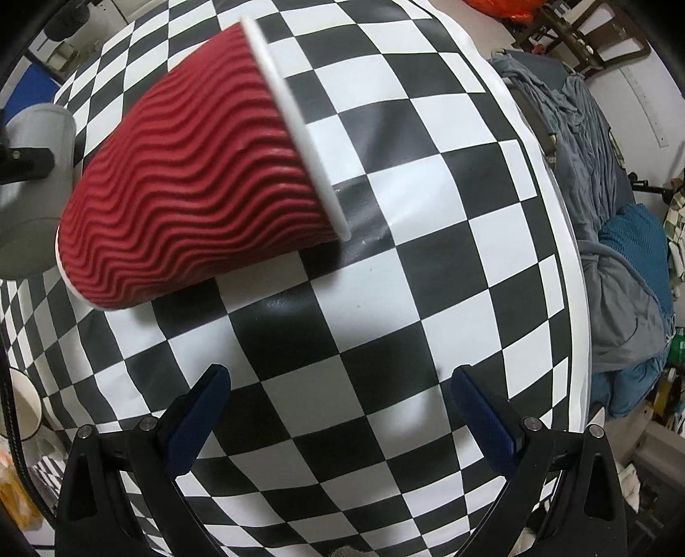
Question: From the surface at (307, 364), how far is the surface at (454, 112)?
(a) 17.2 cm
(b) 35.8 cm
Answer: a

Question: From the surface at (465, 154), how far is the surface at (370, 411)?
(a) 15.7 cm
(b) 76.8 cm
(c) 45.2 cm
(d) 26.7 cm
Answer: a

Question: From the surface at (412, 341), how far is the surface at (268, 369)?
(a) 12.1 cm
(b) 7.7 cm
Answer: b

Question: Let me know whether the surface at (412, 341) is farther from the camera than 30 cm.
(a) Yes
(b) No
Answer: b

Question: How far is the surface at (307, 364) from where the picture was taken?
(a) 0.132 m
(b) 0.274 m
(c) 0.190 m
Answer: a

